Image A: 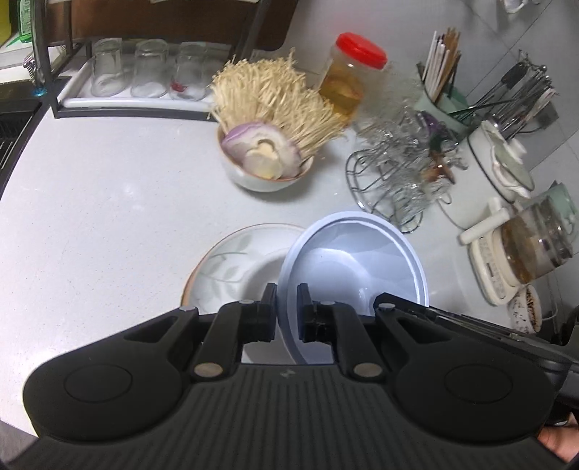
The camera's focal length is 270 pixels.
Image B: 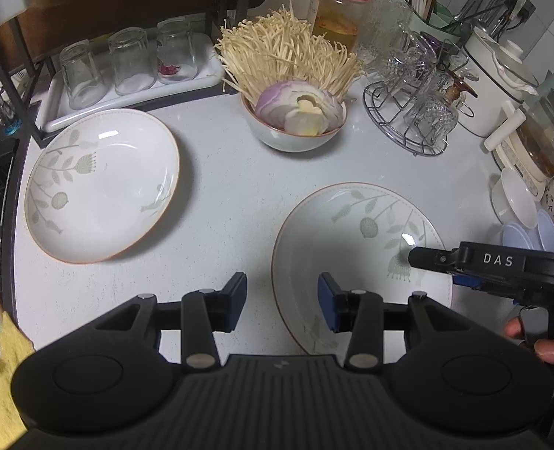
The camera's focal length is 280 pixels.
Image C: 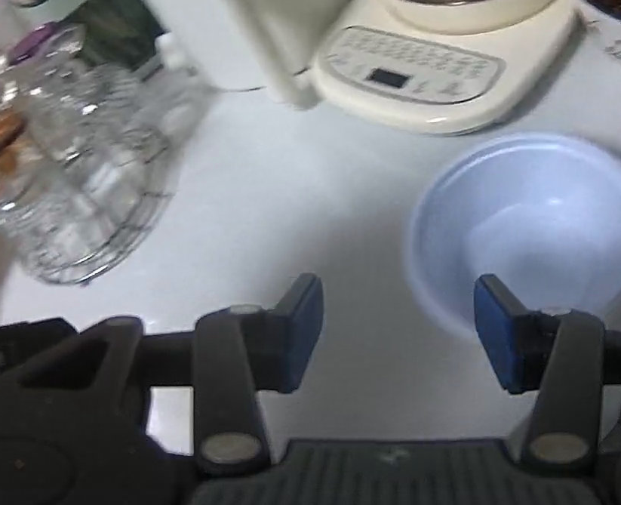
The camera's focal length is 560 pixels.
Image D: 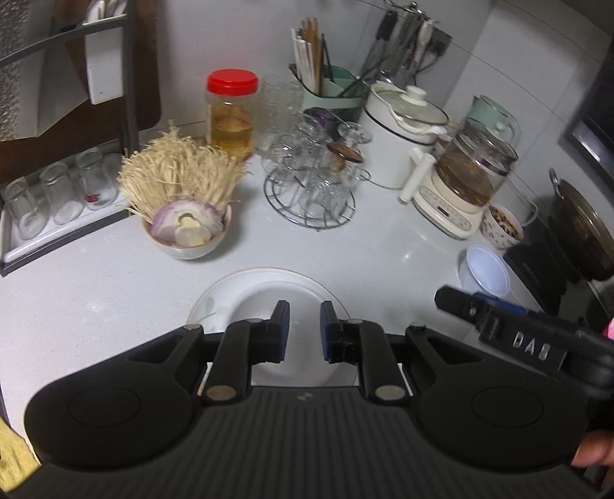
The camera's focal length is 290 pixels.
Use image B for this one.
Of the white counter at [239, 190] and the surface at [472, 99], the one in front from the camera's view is the white counter at [239, 190].
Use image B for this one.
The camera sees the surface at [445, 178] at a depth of 37 cm.
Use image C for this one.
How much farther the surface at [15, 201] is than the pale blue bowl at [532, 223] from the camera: 7 cm.
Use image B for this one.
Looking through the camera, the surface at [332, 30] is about 36 cm away.
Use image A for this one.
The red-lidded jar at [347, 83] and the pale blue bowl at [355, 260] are 34 cm apart.
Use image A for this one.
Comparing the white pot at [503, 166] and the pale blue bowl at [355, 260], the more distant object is the white pot.
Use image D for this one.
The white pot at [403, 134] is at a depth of 50 cm.
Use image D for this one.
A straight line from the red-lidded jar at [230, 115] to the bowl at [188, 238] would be 26 cm long.
